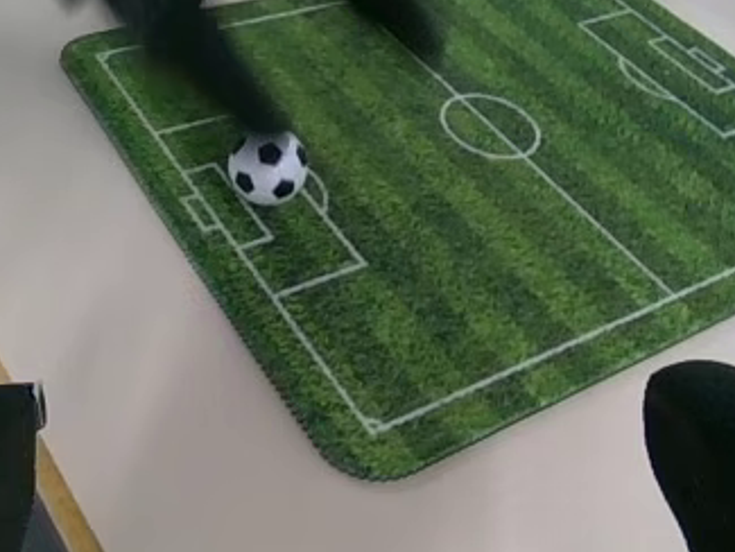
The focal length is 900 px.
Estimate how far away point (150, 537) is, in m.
0.199
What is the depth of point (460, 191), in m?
0.286
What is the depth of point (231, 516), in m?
0.204
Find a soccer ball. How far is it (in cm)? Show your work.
Pixel: (270, 170)
Edges: (227, 174), (308, 165)
Apparent size = √((308 - 227)² + (174 - 165)²) = 81 px
Real size ≈ 2.4 cm
Distance from the camera = focal length × real size / apparent size = 900 × 2.4 / 81 = 26.7 cm
